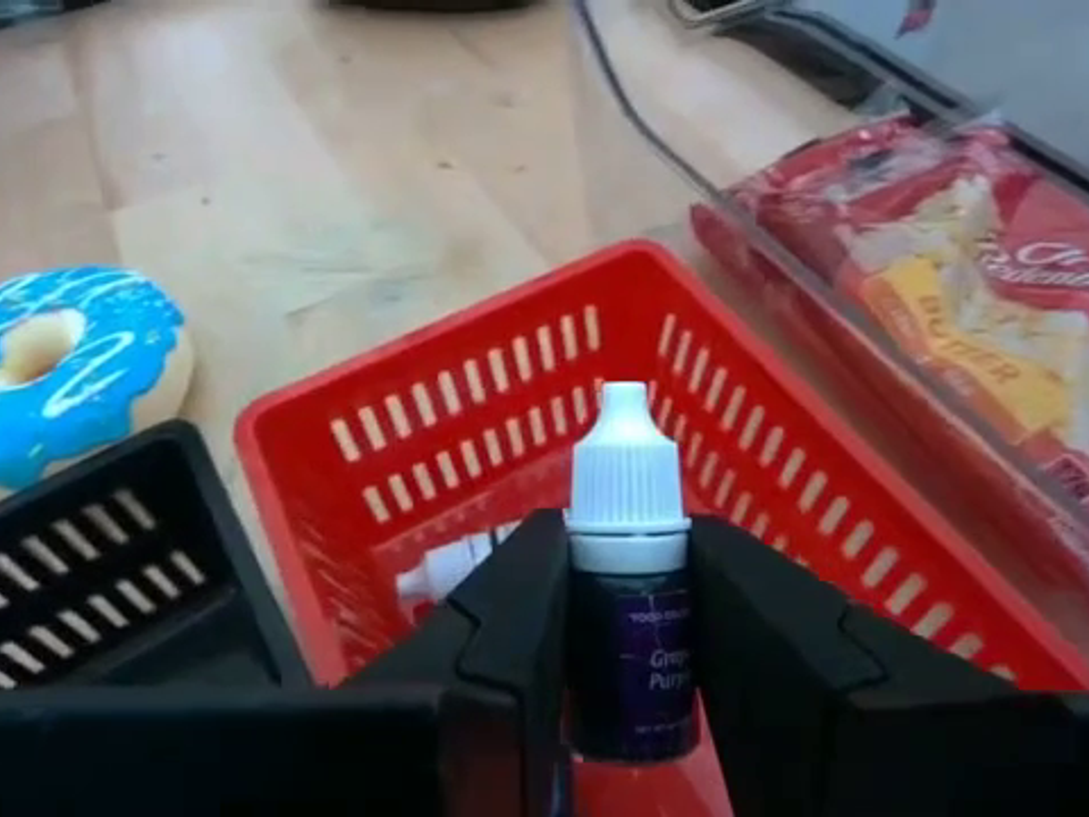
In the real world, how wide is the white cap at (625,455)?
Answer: 0.6 inches wide.
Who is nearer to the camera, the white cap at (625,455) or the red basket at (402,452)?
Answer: I'd say the white cap.
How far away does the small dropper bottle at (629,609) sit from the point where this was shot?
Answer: Somewhere near 3.6 inches.
